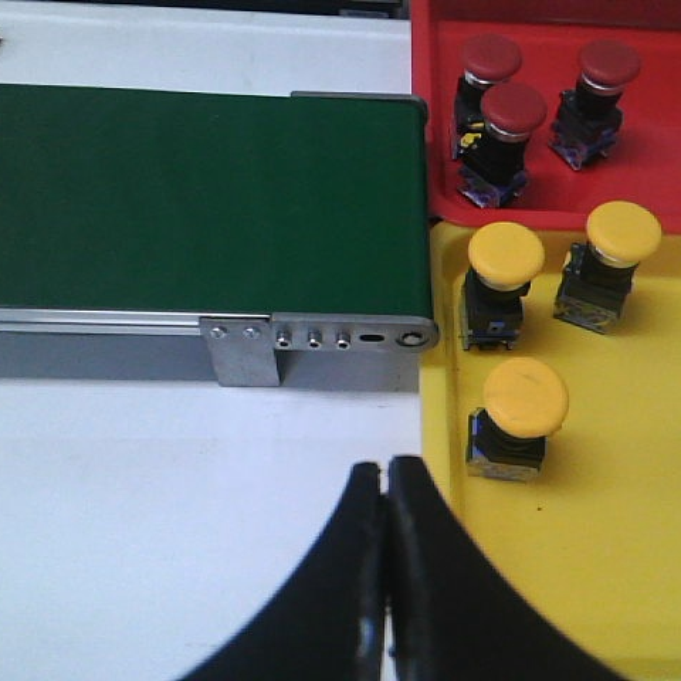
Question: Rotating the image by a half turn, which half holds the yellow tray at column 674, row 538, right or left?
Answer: left

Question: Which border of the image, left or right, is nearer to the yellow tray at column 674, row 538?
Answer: right

